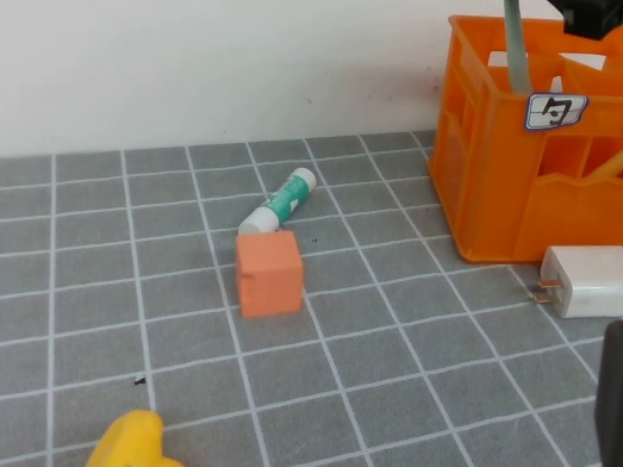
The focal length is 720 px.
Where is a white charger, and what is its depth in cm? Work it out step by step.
Pixel: (589, 281)
Endpoints: (591, 247), (593, 316)
Span in the image = √((593 − 591)² + (316 − 247)²) = 69 px
Actual span ≈ 4.7 cm
Distance from the camera = focal length × actual span ÷ span in the image = 720 × 4.7 ÷ 69 = 49.0 cm
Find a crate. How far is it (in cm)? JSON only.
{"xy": [517, 192], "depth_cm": 48.1}
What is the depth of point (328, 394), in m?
0.402
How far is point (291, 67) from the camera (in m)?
0.615
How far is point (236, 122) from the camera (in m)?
0.628
